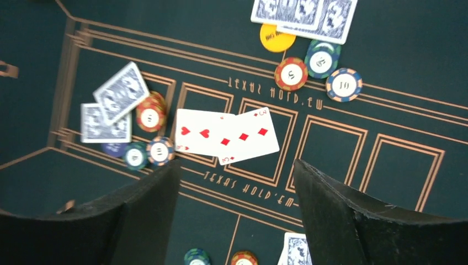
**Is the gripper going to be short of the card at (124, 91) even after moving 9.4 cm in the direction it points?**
yes

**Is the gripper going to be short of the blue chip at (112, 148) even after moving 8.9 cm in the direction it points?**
yes

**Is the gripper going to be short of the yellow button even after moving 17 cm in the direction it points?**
yes

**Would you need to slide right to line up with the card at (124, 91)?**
no

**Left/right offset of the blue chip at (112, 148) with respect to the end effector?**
left: 20 cm

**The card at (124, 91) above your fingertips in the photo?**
yes

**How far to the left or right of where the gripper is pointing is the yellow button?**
right: 5 cm

